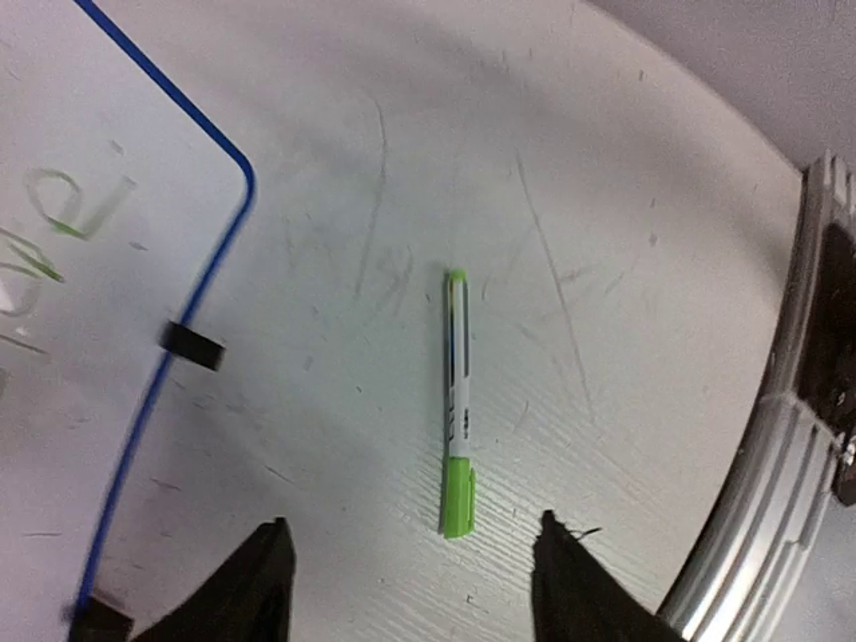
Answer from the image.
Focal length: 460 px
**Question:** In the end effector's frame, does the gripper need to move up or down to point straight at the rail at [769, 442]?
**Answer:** To aim directly at the rail at [769, 442], the end effector must shift, in its own frame, down.

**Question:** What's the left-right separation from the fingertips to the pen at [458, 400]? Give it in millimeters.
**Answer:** Lining my fingers up with the pen at [458, 400] takes a sideways move of 21 millimeters right.

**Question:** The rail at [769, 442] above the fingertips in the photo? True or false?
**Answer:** True.

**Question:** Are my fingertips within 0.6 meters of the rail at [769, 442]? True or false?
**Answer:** true

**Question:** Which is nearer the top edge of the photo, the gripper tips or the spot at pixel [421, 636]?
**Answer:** The gripper tips are closer to the top edge than the spot at pixel [421, 636].

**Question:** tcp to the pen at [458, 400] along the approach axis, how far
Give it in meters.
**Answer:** In the gripper's forward direction, the gap from the tips to the pen at [458, 400] measures 0.130 meters.

